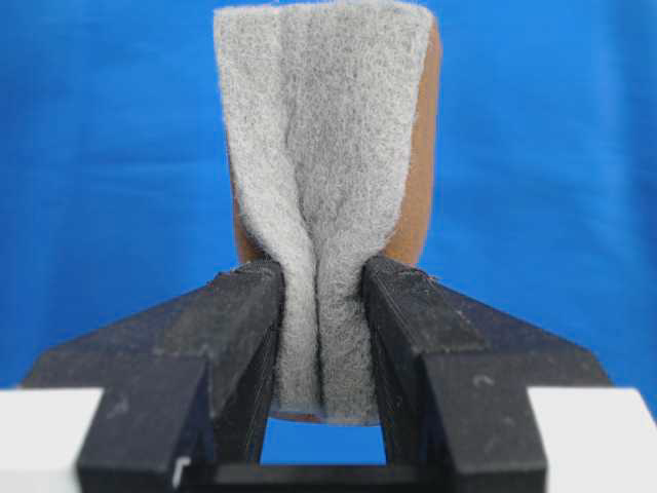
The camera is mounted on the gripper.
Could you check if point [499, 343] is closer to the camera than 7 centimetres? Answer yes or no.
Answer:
no
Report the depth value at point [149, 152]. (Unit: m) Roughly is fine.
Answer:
around 0.33 metres
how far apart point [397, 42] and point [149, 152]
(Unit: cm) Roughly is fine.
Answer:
around 22 centimetres
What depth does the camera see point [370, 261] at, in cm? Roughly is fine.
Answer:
around 15 centimetres
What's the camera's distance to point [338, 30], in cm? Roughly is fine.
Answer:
around 14 centimetres
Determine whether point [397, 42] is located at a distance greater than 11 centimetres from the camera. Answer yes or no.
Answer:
yes
